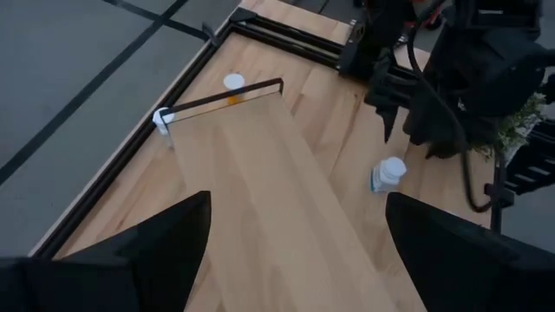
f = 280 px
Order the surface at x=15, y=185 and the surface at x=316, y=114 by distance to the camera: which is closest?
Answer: The surface at x=316, y=114.
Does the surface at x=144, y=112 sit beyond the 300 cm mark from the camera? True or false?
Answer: False.
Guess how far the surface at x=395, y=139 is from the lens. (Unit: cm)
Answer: Approx. 64.1 cm.
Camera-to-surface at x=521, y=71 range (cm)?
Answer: Approx. 26.7 cm.
